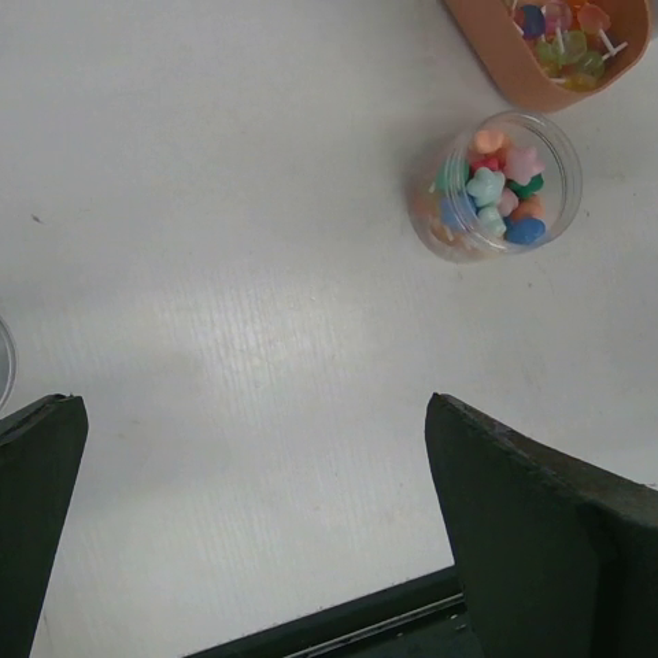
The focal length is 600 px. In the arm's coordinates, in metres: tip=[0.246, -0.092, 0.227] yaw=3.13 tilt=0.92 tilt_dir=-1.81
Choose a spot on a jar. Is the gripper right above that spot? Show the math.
Jar: at (461, 233)
Going straight down, the gripper lands at: (155, 368)
Offset right in the image ≈ 0.179 m
Offset up in the image ≈ 0.081 m
Image right, in the arm's axes = (cos(yaw), sin(yaw)) = (cos(3.13), sin(3.13)) = (-1.000, 0.012)
Image up, in the arm's axes = (-sin(yaw), cos(yaw)) = (-0.012, -1.000)
Move = offset right · image right + offset up · image up = 0.179 · (-1.000, 0.012) + 0.081 · (-0.012, -1.000) = (-0.180, -0.079) m
Goal = tip + move = (0.246, -0.092) + (-0.180, -0.079) = (0.066, -0.171) m
Length of the move = √((-0.180)² + (-0.079)²) = 0.197 m
Lined up (within 0.02 m)? 0.197 ≥ 0.02, so no
